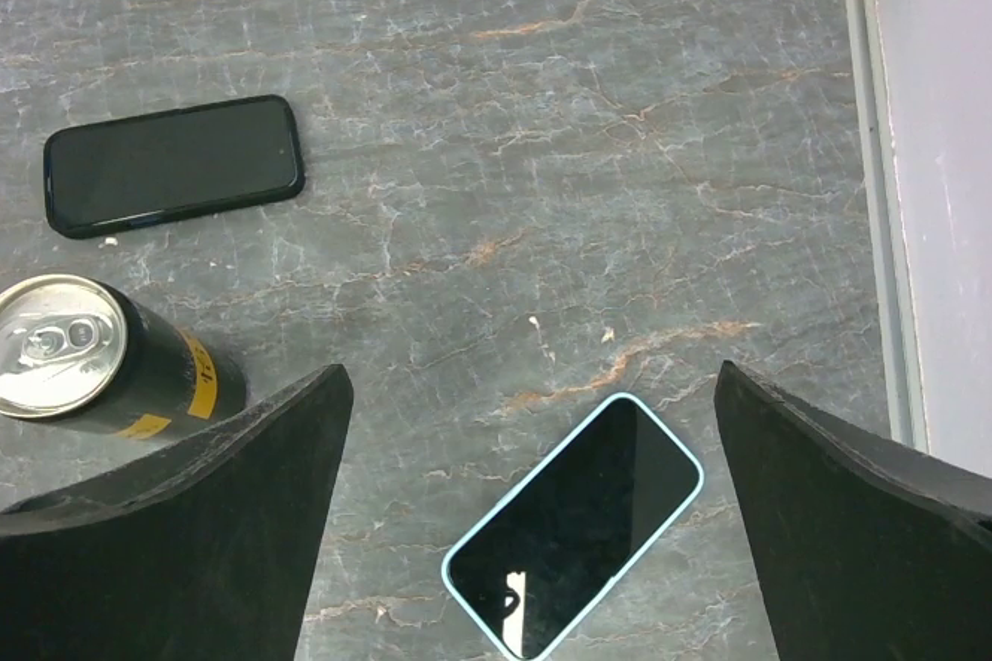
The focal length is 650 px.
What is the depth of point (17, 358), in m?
0.231
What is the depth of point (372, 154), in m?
0.430
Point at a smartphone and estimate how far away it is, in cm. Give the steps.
Position in the image: (549, 549)
Endpoints: (477, 624), (669, 432)
Size in pixels = sqrt((669 - 477)^2 + (624 - 432)^2) = 272 px
Physical size: about 15.2 cm
Distance from the camera = focal length * physical size / size in pixels = 650 * 15.2 / 272 = 36.3 cm
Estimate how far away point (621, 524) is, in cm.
36.6
